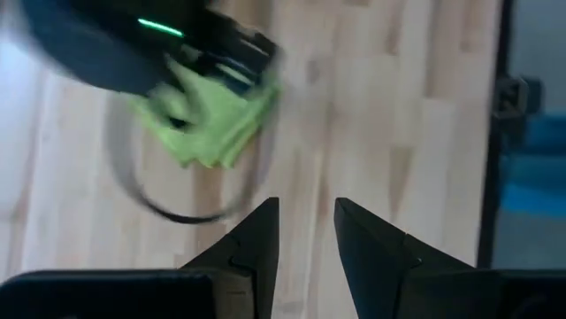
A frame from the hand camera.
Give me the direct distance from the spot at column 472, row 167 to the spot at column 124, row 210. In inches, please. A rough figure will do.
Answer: 19
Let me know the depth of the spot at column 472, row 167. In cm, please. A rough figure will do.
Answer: 40
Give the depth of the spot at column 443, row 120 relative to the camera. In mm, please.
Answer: 399
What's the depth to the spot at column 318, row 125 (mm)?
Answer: 399
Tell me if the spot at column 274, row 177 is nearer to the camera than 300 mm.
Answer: no
